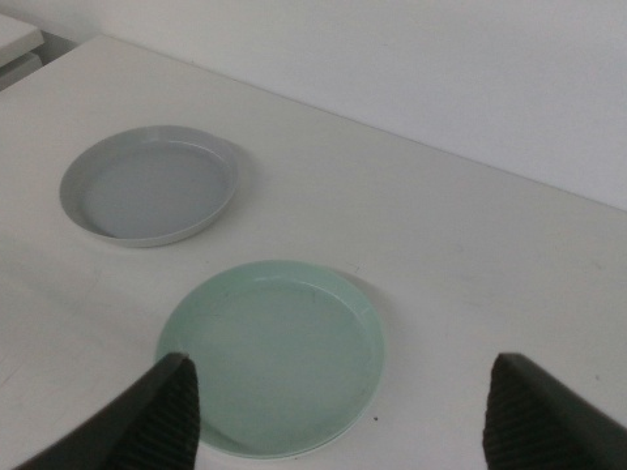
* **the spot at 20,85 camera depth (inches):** 31.2
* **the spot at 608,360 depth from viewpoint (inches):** 19.3
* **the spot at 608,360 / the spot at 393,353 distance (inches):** 6.9
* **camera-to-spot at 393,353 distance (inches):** 19.5
